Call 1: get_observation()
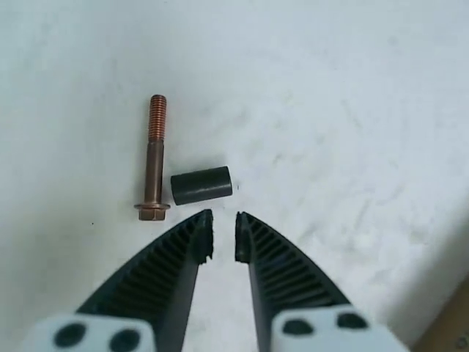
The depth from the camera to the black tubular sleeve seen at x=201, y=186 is 0.190 metres.
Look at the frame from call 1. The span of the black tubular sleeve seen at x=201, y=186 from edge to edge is 0.018 metres.
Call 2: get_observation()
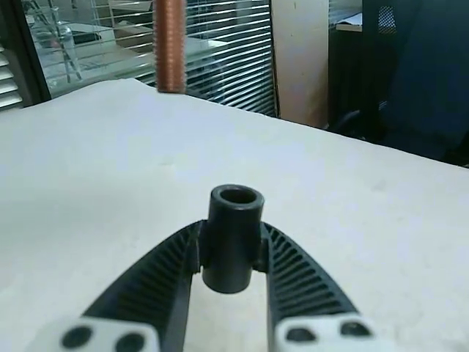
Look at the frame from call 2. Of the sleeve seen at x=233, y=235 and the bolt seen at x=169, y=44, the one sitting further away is the sleeve.
